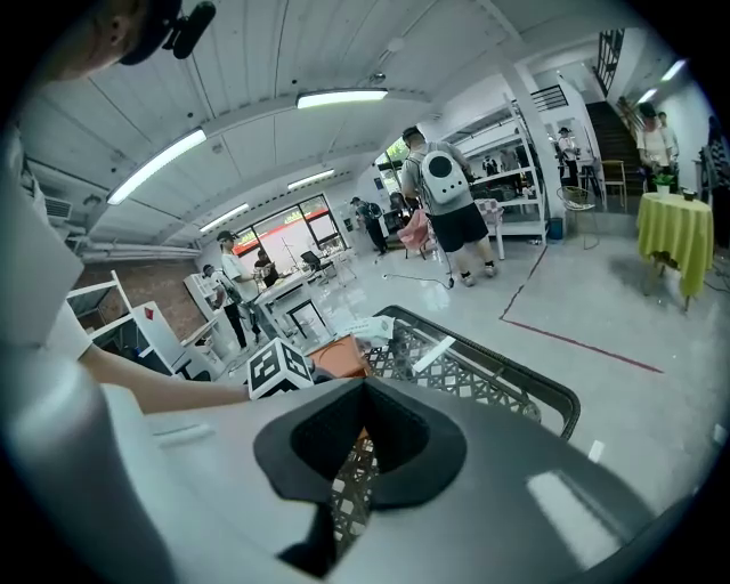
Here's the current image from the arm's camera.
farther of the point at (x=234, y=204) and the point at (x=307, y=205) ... the point at (x=307, y=205)
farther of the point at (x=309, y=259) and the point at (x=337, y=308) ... the point at (x=309, y=259)
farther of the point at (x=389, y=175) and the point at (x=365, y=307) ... the point at (x=389, y=175)
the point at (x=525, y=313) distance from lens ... 106 cm
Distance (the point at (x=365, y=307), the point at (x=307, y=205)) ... 401 cm
